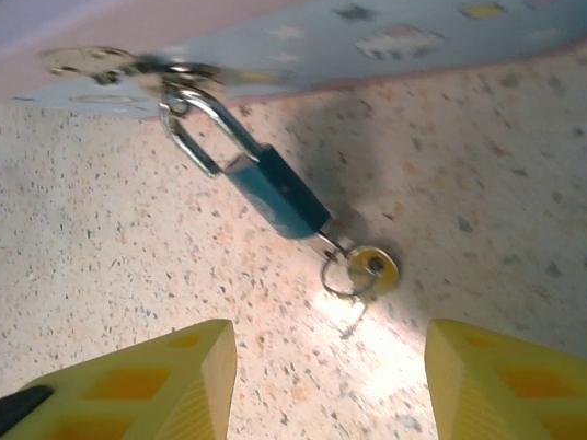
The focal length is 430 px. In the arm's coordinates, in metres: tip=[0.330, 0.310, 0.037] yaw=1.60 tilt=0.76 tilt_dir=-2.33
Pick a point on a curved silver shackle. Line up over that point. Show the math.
Curved silver shackle: at (182, 97)
Spot straight below the gripper: (385, 313)
Error right in the picture ≈ -0.027 m
Error up in the picture ≈ 0.054 m
Picture right, in the arm's axes = (cos(yaw), sin(yaw)) = (cos(1.60), sin(1.60)) = (-0.029, 1.000)
Picture up, in the arm's axes = (-sin(yaw), cos(yaw)) = (-1.000, -0.029)
Move = error right * picture right + error up * picture up = -0.027 * (-0.029, 1.000) + 0.054 * (-1.000, -0.029) = (-0.053, -0.029) m
Target = tip + move = (0.330, 0.310) + (-0.053, -0.029) = (0.277, 0.281) m
Distance to move = sqrt((-0.053)^2 + (-0.029)^2) = 0.060 m
Lined up to begin with (within 0.02 m)? 0.060 >= 0.02, so no
